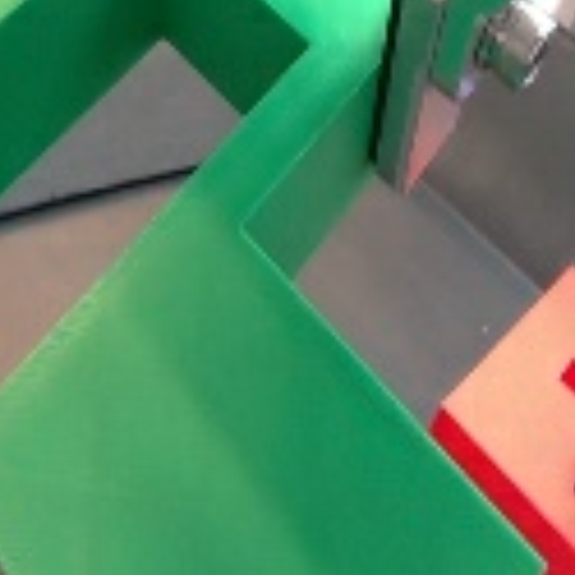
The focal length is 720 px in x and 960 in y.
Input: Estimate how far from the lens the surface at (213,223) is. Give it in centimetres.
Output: I'd estimate 10.6 centimetres.
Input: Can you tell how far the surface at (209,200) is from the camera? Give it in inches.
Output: The depth is 4.2 inches.
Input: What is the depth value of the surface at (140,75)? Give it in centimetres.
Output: 47.2 centimetres, roughly.
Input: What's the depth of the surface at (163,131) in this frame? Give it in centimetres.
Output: Its depth is about 48.6 centimetres.
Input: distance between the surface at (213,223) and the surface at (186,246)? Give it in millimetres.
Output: Close to 5 millimetres.
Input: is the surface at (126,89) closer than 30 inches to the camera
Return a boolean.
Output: true
